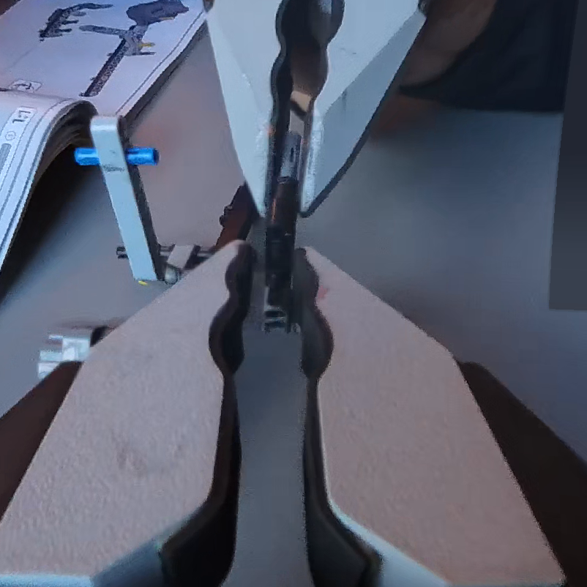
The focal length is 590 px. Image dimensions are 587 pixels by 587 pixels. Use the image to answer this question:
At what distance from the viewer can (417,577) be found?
0.07 metres

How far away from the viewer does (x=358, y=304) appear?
0.11m

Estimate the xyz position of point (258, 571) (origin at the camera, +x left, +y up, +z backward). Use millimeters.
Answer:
(11, -80, -166)

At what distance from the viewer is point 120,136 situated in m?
0.16

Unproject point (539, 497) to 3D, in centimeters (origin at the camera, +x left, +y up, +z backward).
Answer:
(-3.0, -2.5, -7.4)

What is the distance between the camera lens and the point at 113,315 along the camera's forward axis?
0.733ft

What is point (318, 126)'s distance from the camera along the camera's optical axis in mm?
154

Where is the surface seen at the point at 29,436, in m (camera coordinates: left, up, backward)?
(0.037, -0.020, -0.080)

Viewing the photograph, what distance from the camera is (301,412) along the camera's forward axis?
200 millimetres

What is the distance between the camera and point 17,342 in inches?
8.41

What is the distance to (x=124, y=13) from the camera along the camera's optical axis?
378 millimetres

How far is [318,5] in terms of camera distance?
204mm
